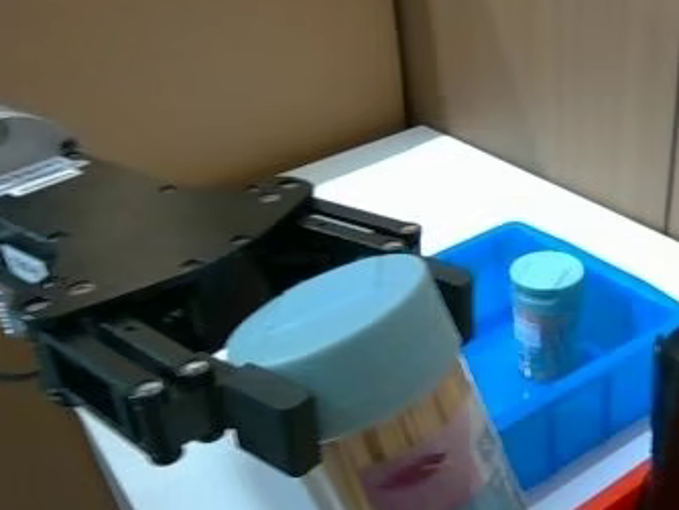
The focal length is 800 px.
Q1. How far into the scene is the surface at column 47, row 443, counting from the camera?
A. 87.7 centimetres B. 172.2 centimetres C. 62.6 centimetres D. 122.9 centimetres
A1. A.

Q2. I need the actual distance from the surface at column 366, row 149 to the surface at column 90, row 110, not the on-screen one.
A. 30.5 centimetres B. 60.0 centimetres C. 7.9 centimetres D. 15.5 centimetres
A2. A.

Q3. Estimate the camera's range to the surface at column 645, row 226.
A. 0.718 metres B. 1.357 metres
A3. A.

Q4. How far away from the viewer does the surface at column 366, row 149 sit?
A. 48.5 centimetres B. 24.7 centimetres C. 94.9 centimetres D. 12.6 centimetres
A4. C.

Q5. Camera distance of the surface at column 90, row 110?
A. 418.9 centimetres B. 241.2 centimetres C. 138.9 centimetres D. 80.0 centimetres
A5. D.

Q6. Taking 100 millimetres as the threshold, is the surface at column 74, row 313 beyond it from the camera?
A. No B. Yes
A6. B.

